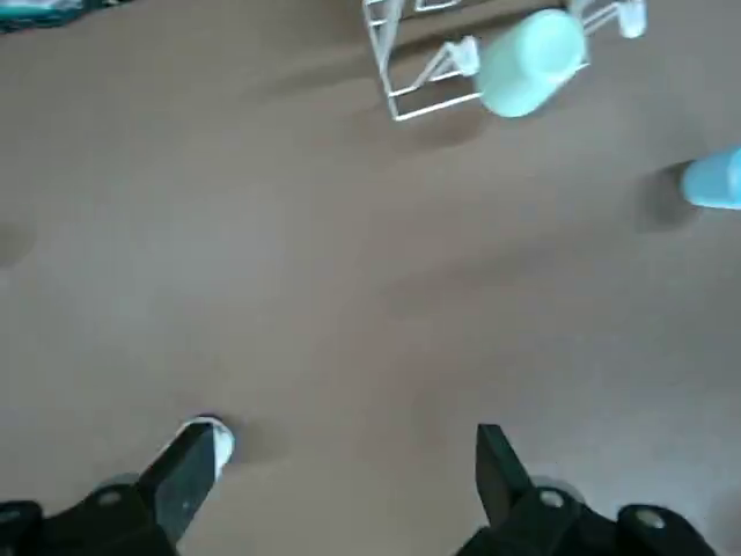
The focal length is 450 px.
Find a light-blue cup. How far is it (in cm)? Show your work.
Position in the image: (711, 180)
Edges: (710, 155), (710, 206)
Span in pixels = 206 - 155 = 51 px
Real span ≈ 5.6 cm
Distance from the camera = focal length * real span / span in pixels = 450 * 5.6 / 51 = 49.4 cm
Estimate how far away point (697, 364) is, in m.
0.570
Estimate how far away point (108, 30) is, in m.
0.479
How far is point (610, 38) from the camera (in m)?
0.511
